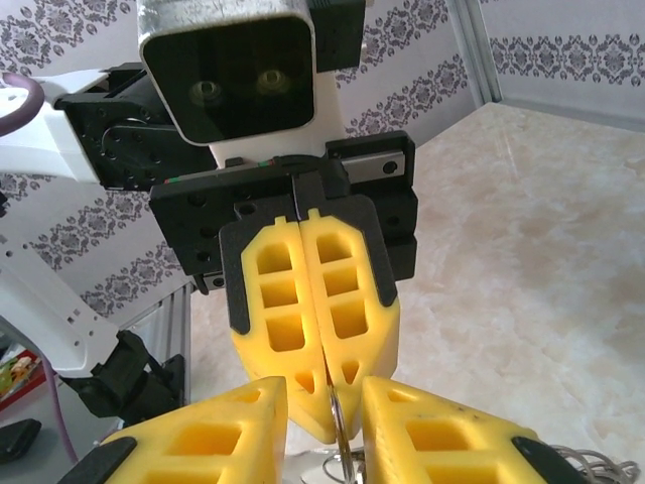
nearer the camera? pixel column 597, row 208 or pixel column 222, row 199
Pixel column 222, row 199
What's the depth of pixel column 488, row 51 in this frame (cm)?
75.9 cm
Depth-wise, how much farther is pixel column 607, row 18 than pixel column 296, row 232 (cm)?
39.0 cm
How far is pixel column 441, row 300 from me, looking through this camera (cm)?
46.7 cm
How far back from the lens is pixel column 512, row 113 (cm)?
70.7 cm
How far is it from pixel column 597, row 208 over to pixel column 512, row 113 (cm)?
31.7 cm
Work out how far pixel column 296, row 232 is from pixel column 222, row 199. Measure in cm.
3.5 cm
